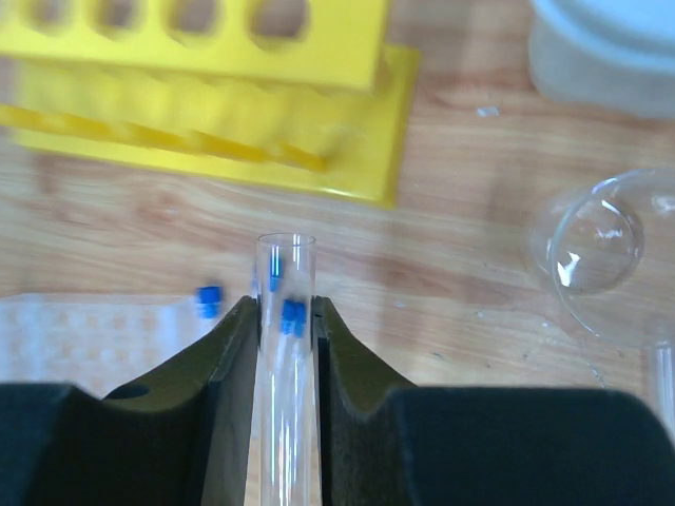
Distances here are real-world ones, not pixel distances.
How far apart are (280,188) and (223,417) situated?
170mm

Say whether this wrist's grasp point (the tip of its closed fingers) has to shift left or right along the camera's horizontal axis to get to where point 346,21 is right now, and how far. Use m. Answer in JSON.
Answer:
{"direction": "right", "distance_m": 0.019}

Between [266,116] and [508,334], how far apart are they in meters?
0.162

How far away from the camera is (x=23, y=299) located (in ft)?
0.950

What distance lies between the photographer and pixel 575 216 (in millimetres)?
217

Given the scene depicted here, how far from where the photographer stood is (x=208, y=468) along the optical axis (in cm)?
7.6

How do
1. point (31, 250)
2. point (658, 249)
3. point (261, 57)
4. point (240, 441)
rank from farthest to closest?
1. point (31, 250)
2. point (658, 249)
3. point (261, 57)
4. point (240, 441)

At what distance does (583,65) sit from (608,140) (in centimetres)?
6.4

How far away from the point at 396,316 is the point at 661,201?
129 mm

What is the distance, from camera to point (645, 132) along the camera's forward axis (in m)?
0.208

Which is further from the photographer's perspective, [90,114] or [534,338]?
[90,114]

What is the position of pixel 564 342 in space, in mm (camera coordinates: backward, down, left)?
(-222, 42, -107)

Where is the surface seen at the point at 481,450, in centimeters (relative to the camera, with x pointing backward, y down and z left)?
(-3.2, 1.4, -1.0)

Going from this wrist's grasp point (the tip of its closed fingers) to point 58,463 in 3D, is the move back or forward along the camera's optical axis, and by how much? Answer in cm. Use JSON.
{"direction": "back", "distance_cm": 11.3}

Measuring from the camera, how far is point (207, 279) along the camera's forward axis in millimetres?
259

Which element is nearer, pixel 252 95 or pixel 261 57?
pixel 261 57

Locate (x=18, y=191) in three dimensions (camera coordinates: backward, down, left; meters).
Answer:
(-0.283, -0.041, 0.211)

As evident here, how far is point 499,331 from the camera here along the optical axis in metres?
0.228

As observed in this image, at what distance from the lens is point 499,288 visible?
8.91 inches

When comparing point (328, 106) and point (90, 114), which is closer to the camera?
point (328, 106)

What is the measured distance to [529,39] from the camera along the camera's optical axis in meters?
0.198

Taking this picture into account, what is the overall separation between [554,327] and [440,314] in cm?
5.2

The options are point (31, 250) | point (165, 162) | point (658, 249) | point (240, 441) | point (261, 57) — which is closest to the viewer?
point (240, 441)

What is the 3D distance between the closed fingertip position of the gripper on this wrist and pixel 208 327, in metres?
0.126

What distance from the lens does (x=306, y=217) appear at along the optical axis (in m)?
0.243

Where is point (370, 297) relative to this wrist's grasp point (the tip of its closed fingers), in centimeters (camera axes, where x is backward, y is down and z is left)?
(-9.2, 0.5, -3.4)

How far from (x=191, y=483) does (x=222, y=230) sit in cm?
19.9
